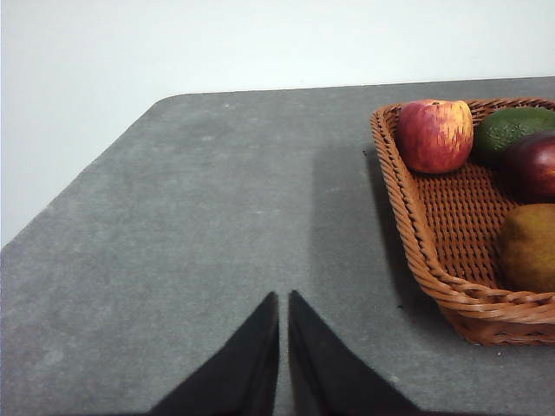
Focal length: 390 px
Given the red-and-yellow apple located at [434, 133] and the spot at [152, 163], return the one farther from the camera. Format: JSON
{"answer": "spot at [152, 163]"}

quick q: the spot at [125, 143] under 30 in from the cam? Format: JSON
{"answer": true}

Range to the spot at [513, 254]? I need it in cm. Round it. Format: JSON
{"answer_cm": 26}

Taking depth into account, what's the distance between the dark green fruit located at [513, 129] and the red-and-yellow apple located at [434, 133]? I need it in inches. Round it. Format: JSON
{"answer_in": 3}

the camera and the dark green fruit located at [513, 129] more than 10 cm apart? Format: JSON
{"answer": true}

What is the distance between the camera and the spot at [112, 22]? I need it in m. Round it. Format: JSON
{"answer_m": 0.67}

